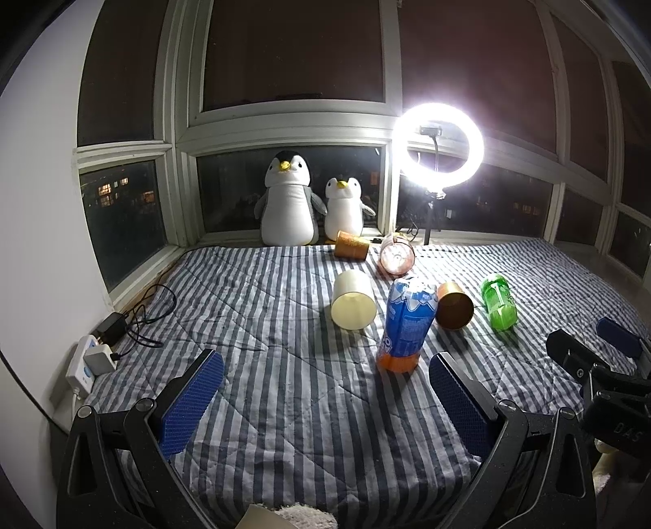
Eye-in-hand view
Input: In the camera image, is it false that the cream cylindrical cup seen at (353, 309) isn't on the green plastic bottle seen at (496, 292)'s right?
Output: no
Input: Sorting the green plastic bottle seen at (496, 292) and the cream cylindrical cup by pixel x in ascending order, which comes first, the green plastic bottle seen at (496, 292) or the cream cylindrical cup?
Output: the cream cylindrical cup
